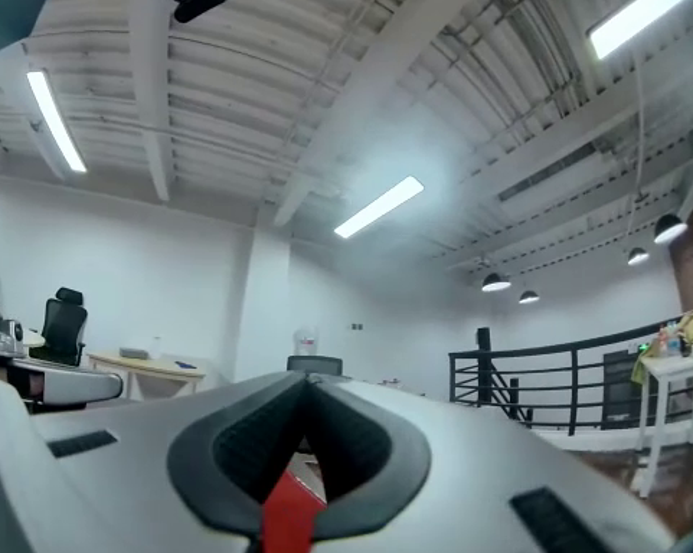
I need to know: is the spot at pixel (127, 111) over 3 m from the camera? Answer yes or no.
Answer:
no
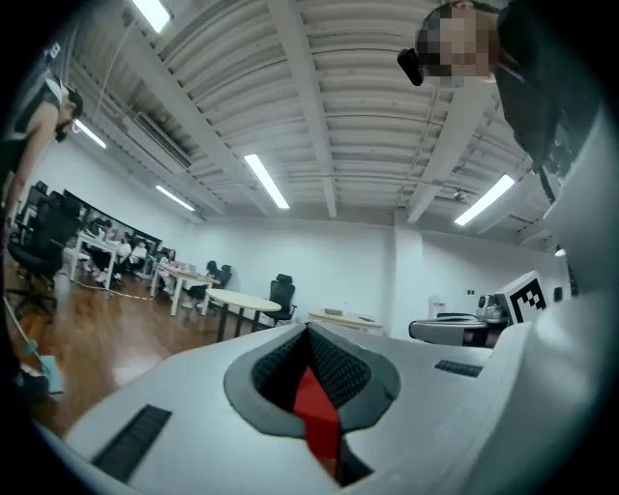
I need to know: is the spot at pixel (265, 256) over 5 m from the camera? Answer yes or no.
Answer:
no
